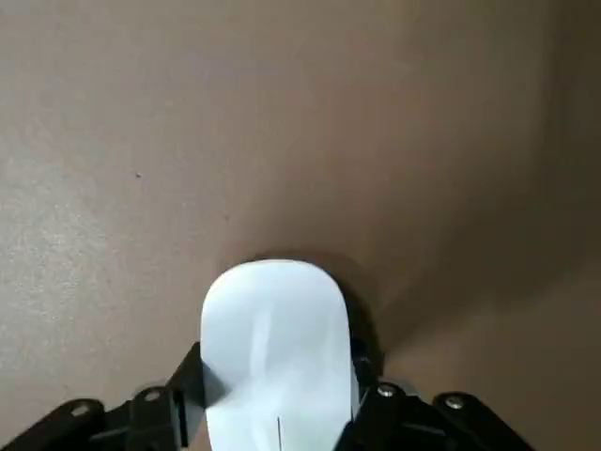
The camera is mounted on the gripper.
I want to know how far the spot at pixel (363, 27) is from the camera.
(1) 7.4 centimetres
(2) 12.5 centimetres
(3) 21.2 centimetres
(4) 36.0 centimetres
(2) 12.5 centimetres
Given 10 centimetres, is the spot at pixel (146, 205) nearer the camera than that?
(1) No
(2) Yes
(1) No
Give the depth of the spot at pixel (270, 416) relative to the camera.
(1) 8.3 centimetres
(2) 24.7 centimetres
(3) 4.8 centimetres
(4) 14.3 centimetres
(4) 14.3 centimetres
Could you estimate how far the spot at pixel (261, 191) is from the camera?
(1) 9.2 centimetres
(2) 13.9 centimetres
(2) 13.9 centimetres
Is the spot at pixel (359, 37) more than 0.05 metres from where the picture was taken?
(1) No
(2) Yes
(2) Yes
